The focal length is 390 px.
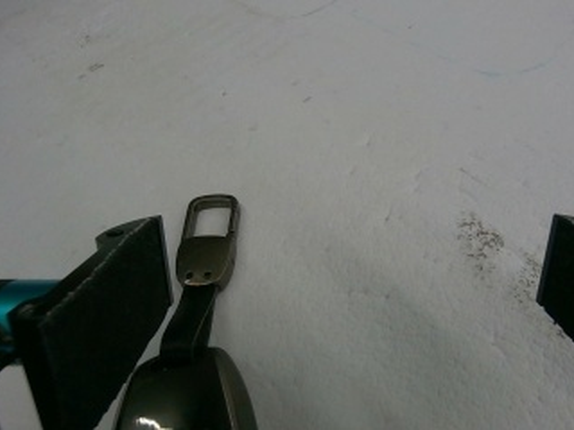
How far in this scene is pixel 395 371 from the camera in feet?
0.409

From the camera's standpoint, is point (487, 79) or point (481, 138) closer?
point (481, 138)

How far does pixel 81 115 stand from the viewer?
0.677 feet

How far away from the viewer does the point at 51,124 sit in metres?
0.205

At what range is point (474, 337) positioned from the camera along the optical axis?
12.8 cm

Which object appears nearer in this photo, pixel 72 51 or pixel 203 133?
pixel 203 133

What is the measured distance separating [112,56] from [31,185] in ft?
0.314

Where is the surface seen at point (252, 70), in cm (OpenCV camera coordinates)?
(-1.9, -8.0, 21.7)

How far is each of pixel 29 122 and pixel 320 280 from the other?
6.78 inches

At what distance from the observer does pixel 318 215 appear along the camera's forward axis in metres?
0.160

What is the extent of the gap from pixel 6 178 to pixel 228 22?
0.151 m

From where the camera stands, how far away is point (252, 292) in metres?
0.145

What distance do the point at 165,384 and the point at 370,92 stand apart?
16.2 cm

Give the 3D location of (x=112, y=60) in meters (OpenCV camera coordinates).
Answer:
(-0.101, -0.090, 0.233)

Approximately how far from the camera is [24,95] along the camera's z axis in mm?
220

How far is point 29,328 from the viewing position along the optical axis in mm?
58

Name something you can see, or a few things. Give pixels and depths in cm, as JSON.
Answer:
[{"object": "white mat", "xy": [381, 135], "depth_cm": 18.3}, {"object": "dark metal key fob", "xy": [196, 314], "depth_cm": 12.9}]

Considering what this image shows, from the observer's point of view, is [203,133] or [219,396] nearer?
[219,396]
